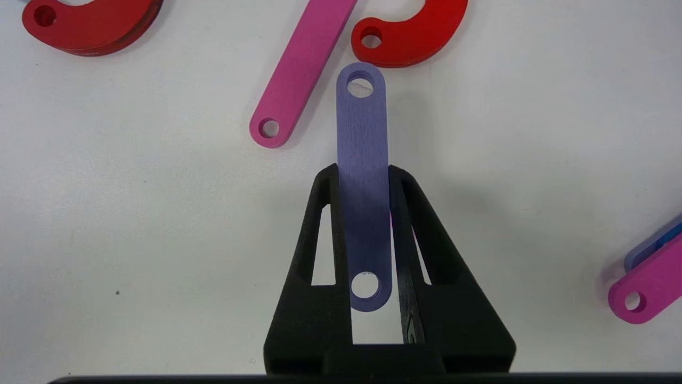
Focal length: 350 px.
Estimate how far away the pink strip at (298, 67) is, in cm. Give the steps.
Physical span ≈ 1.9 cm
Edge pixels: (280, 58), (318, 77)
Span in pixels = sqrt((318 - 280)^2 + (77 - 58)^2) = 42 px
Depth = focal length * physical span / span in pixels = 350 * 1.9 / 42 = 15.8 cm
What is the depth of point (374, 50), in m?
0.155
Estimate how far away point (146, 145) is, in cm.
15.9
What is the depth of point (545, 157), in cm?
16.4
